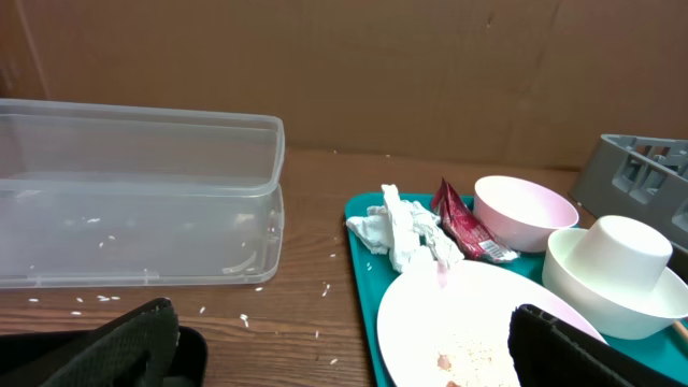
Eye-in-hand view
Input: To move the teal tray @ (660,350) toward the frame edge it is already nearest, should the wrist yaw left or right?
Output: left
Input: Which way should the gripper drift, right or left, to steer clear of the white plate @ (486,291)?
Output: left
